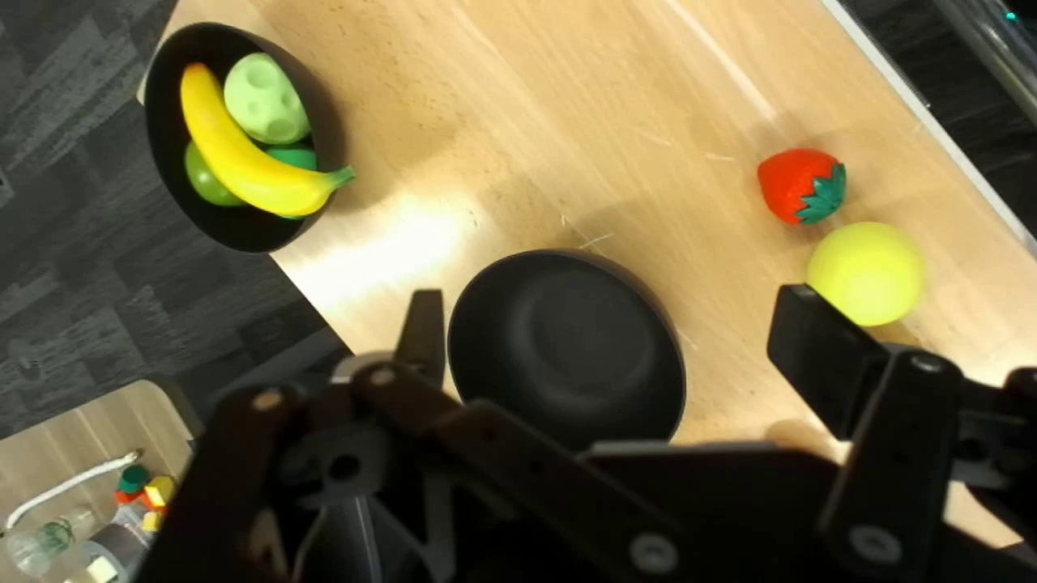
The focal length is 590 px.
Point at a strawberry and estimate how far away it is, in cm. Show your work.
Location: (787, 185)
Opposite edges: (801, 148), (801, 224)
Size in pixels = 224 - 148 = 76 px
Actual size ≈ 4.2 cm
Depth = focal length * actual size / size in pixels = 590 * 4.2 / 76 = 32.6 cm
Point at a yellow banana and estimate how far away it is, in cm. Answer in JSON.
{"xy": [234, 158], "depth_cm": 41.9}
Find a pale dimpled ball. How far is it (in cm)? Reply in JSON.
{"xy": [266, 97], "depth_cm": 43.3}
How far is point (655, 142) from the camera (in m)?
0.395
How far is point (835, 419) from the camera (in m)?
0.131
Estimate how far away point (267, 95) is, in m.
0.434
